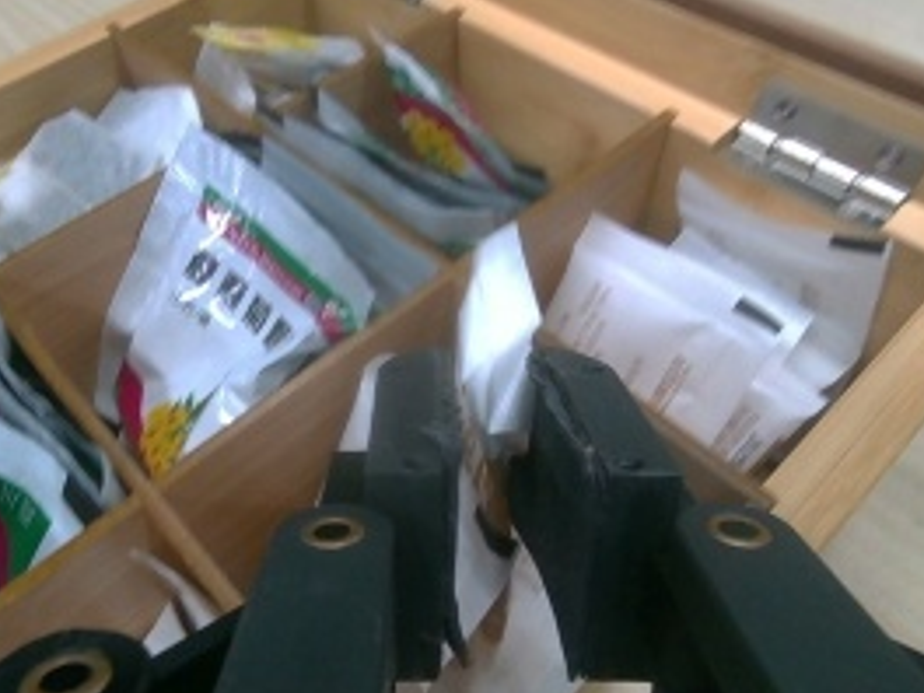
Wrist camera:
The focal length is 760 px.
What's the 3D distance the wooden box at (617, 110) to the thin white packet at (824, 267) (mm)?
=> approximately 60 mm
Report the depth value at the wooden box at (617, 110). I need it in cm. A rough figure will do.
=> approximately 18 cm
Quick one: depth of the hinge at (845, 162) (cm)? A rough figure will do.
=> approximately 16 cm
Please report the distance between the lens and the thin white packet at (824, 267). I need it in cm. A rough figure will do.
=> approximately 16 cm
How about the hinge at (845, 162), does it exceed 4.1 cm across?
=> no
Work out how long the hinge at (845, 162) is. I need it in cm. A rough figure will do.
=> approximately 4 cm
